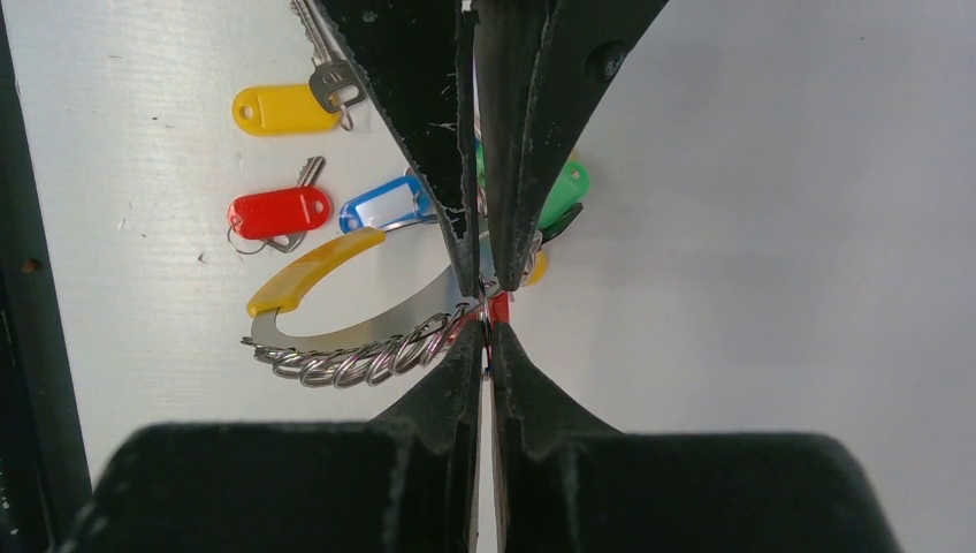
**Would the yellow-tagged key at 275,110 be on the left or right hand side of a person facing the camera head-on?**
right

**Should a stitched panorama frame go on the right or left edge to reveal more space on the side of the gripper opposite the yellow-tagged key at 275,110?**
right

